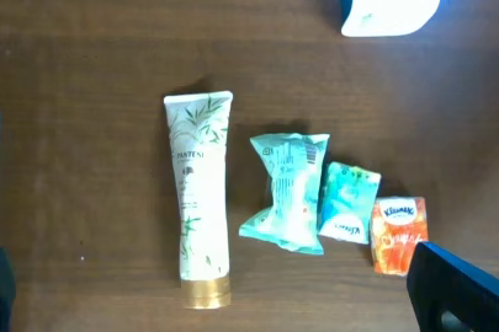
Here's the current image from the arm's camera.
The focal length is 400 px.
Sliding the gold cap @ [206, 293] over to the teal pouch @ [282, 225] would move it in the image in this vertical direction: up.
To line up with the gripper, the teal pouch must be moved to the left in this image.
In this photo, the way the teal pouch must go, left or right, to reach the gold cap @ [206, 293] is left.
